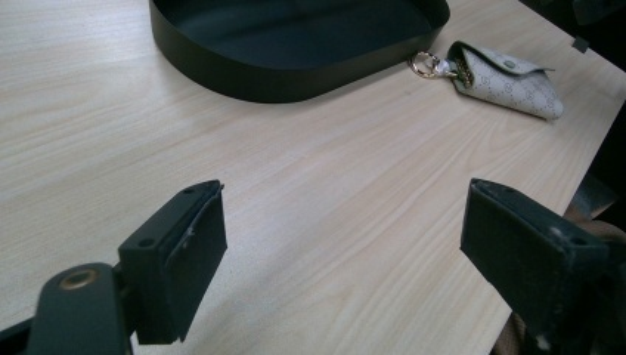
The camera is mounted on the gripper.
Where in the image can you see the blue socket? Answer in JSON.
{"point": null}
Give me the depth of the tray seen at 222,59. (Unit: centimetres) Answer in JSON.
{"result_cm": 18.9}
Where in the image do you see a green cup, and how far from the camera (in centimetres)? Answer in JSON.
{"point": null, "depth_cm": null}
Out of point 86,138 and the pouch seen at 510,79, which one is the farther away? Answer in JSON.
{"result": "pouch seen at 510,79"}
